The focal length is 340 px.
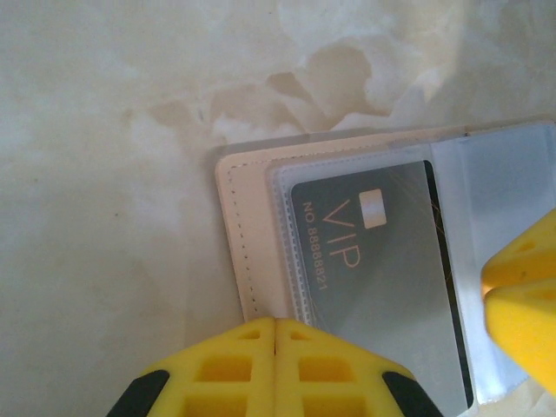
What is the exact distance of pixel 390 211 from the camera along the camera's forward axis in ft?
0.367

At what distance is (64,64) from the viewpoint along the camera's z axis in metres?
0.081

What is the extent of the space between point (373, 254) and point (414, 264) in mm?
18

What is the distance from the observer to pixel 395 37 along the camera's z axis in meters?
0.124

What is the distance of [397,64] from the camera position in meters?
0.124

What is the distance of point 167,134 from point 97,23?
0.032 metres

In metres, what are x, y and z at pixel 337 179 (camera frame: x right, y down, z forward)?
(0.020, -0.010, 0.105)

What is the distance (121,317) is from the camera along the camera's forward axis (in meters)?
0.083

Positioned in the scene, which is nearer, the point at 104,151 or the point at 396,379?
the point at 396,379

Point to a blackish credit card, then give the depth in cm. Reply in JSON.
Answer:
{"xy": [382, 287], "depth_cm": 10.8}

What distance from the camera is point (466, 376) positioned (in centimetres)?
12.1

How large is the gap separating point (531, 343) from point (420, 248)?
0.042 m

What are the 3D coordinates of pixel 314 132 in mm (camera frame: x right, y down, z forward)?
(13, -25, 108)

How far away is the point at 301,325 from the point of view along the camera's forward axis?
8.5 centimetres

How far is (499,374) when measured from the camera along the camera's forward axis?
13.0 cm

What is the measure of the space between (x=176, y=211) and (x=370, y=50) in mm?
87

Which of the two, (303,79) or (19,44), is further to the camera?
(303,79)

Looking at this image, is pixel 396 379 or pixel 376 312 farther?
pixel 376 312
